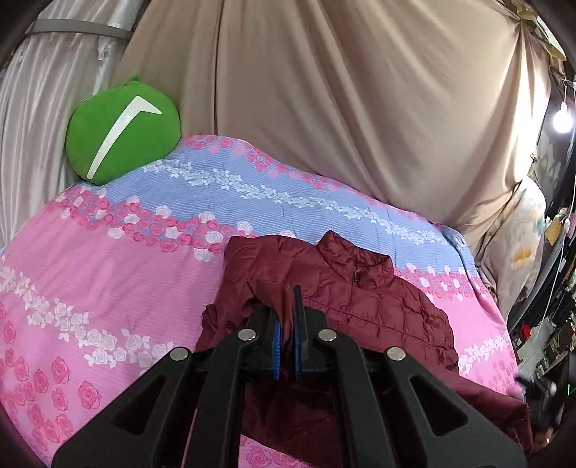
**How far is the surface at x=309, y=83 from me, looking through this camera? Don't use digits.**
Fifty centimetres.

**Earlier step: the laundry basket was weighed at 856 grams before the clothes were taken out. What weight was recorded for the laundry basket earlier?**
856 grams

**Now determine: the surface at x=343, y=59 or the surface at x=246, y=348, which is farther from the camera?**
The surface at x=343, y=59.

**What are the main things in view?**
Maroon garment, floral cover, green object, curtains, gripper

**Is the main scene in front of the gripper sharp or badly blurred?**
Mostly sharp

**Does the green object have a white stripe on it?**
Yes, it does

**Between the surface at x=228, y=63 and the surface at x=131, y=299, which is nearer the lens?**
The surface at x=131, y=299.

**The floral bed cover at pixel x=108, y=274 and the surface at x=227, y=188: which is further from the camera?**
The surface at x=227, y=188.

